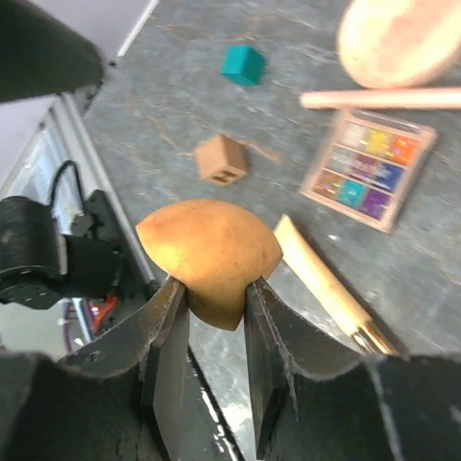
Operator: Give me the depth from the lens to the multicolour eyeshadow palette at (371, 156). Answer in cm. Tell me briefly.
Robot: Looks like 28.2 centimeters.
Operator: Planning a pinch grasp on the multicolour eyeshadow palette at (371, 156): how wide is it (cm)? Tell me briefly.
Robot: 7.0 centimeters or so.
